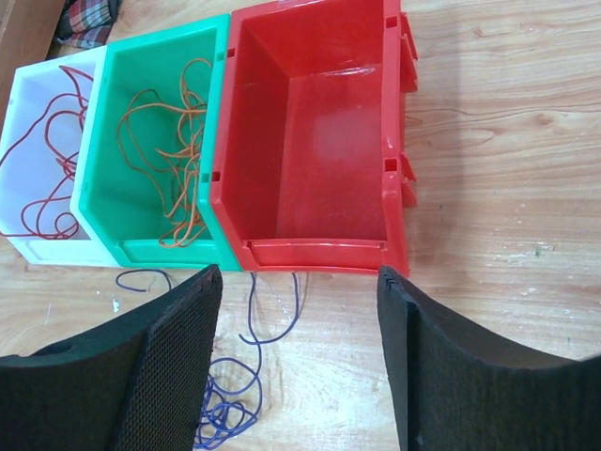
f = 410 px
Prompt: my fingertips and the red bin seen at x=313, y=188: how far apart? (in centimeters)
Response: ~17.6cm

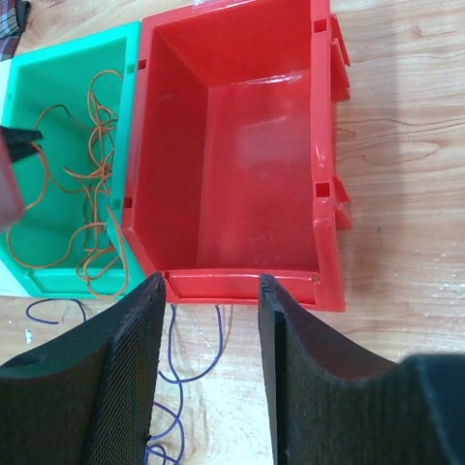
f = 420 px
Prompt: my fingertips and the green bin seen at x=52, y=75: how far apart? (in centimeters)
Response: ~25.0cm

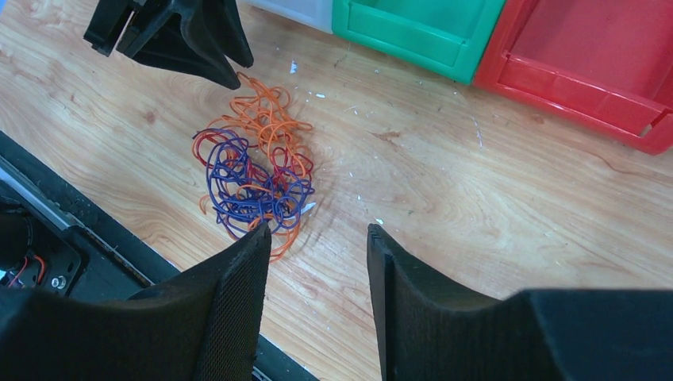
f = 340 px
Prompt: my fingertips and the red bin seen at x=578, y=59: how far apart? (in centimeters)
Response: ~23.9cm

